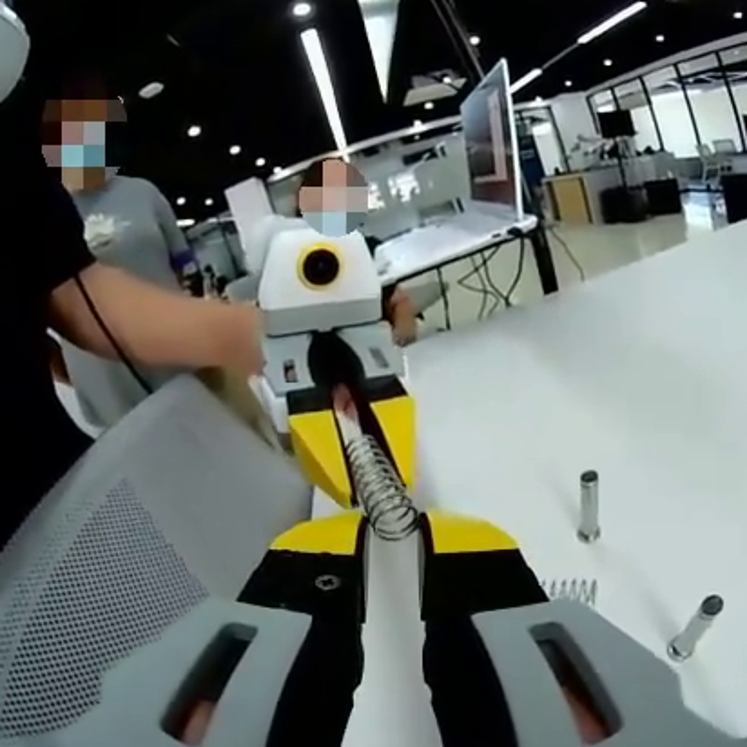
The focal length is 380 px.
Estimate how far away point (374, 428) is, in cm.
17.1
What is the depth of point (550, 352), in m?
0.456
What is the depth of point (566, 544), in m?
0.206
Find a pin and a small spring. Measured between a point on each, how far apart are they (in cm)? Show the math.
Pin: at (588, 508), depth ≈ 18.9 cm
Small spring: at (387, 503), depth ≈ 12.1 cm
Difference across the image ≈ 12.9 cm
Depth difference = 18.9 - 12.1 = 6.8 cm
Distance = √(difference across the image² + depth difference²) = √(12.9² + 6.8²) = 14.6 cm
